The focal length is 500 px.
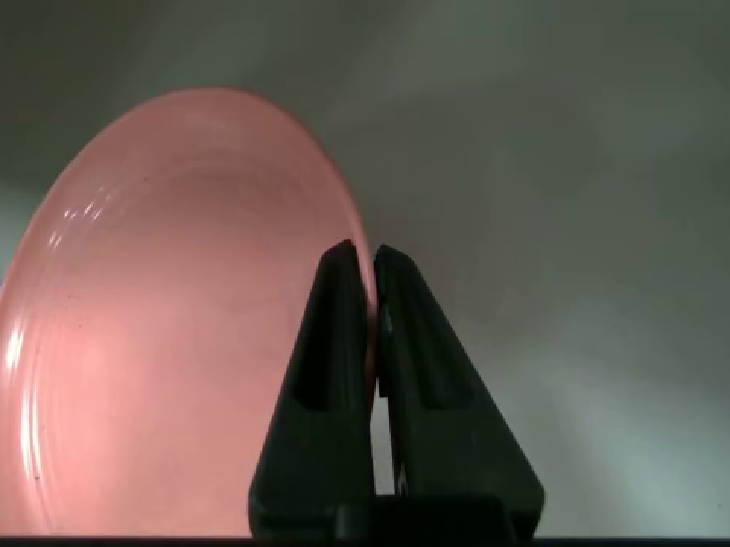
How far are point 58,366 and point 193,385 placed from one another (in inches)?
2.52

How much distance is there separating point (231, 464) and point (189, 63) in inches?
10.82

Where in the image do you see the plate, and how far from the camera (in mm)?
(152, 318), 168 mm

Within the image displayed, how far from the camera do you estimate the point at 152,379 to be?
0.164 m

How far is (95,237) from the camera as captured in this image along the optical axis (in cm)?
17.6

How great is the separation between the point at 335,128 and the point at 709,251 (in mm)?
191

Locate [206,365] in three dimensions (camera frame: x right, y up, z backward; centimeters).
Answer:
(-5.2, -3.0, -15.6)

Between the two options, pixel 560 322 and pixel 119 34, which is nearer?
pixel 560 322

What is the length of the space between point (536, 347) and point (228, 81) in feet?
0.815

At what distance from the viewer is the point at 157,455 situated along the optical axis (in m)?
0.158

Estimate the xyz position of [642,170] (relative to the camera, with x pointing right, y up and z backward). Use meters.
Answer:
(0.134, 0.050, -0.249)

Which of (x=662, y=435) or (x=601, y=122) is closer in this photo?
(x=662, y=435)

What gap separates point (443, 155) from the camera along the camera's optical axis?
26.8 cm

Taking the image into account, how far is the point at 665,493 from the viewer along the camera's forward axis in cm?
17.0

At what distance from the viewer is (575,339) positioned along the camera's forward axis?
0.665 ft

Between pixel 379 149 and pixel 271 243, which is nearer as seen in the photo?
pixel 271 243

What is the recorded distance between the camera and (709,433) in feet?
0.586

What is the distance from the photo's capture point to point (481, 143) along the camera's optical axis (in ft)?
0.887
